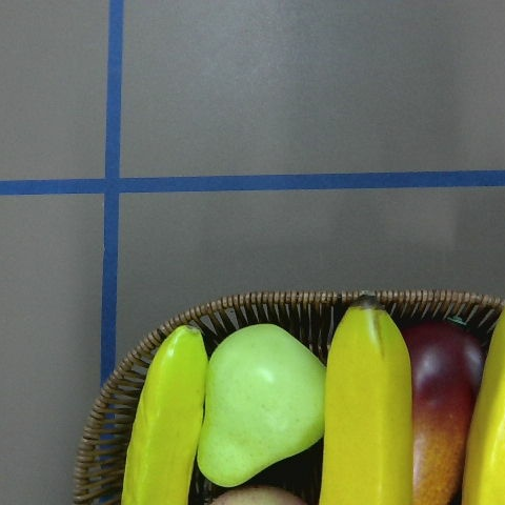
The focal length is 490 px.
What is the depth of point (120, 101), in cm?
33.0
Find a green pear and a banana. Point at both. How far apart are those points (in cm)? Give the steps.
Green pear: at (264, 389), depth ≈ 23.2 cm
Banana: at (367, 468), depth ≈ 21.2 cm
Gap across the image ≈ 5.3 cm
Depth gap = 23.2 − 21.2 = 2.0 cm
Distance = √(gap across the image² + depth gap²) = √(5.3² + 2.0²) = 5.7 cm
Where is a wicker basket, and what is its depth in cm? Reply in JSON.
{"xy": [308, 315], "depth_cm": 28.2}
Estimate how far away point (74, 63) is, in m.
0.334
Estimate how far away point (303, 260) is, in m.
0.315
